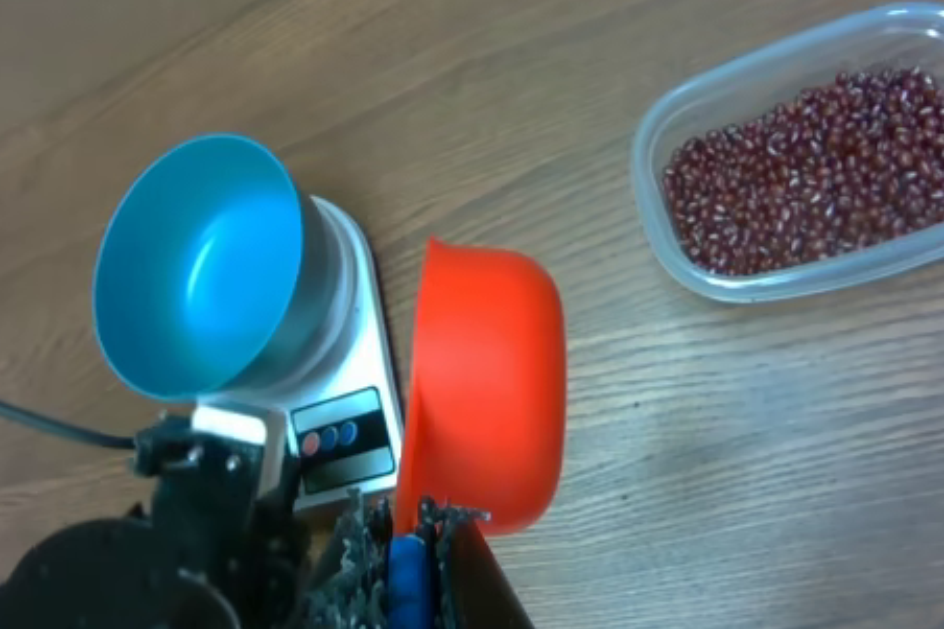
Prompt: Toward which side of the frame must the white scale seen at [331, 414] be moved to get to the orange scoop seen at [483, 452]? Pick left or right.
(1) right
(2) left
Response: (1) right

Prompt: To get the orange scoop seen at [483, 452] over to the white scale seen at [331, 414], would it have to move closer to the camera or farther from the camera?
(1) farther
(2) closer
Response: (1) farther

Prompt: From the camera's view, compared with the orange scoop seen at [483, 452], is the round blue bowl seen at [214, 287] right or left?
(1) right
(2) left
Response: (2) left

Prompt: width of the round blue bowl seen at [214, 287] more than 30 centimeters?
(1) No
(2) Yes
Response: (1) No

